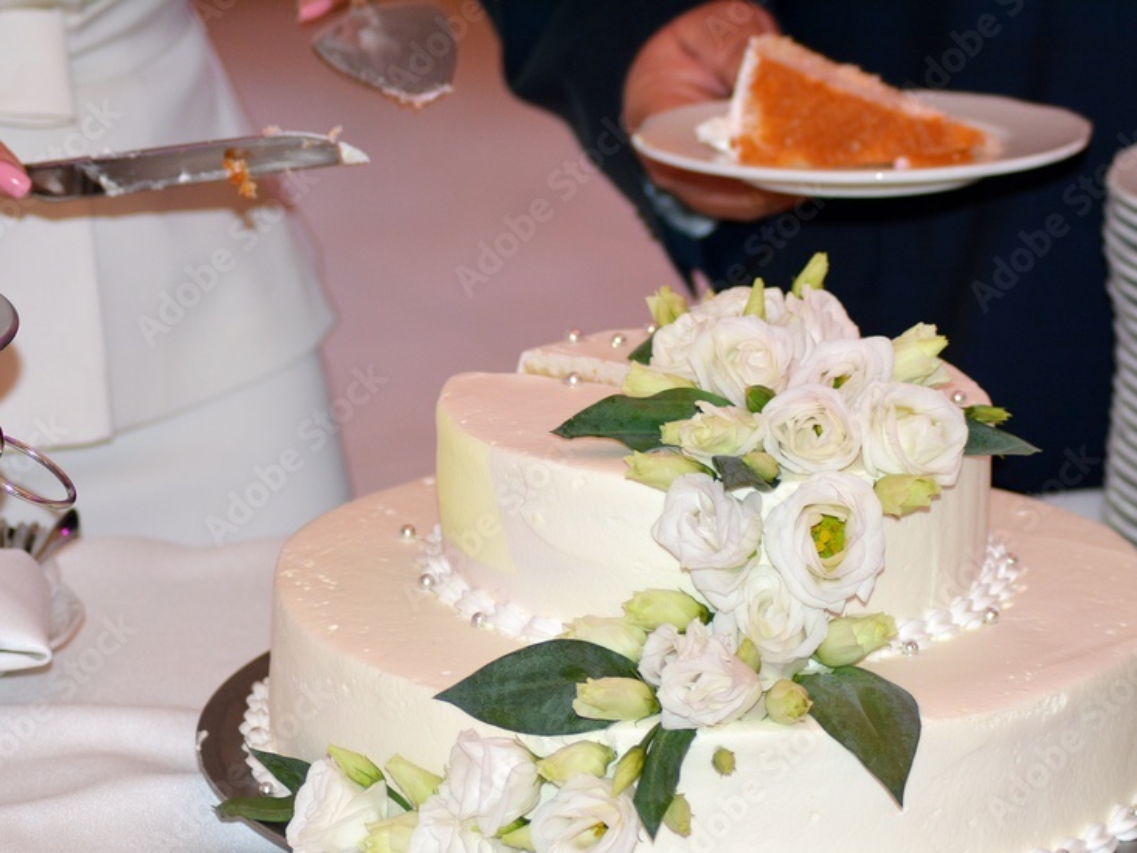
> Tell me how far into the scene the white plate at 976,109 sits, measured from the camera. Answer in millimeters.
1371 mm
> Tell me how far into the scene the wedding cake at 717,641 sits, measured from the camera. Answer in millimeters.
888 mm
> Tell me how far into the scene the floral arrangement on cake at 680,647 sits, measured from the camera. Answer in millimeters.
888 mm
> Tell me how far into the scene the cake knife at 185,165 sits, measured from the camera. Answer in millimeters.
1126 mm
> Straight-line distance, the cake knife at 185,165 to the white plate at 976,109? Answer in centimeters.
45.2 cm
